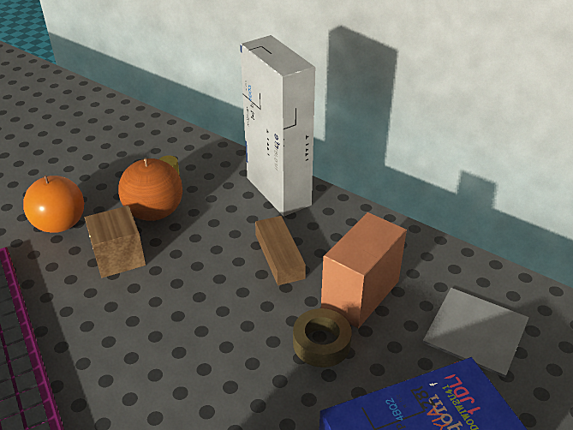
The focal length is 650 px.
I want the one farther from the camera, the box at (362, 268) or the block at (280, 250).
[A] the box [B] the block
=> B
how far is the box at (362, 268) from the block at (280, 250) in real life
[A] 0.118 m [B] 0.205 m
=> A
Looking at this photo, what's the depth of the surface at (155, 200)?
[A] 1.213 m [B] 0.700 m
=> B
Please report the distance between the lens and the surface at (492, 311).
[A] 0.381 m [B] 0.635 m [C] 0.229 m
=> B
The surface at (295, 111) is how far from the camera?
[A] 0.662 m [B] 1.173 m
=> A
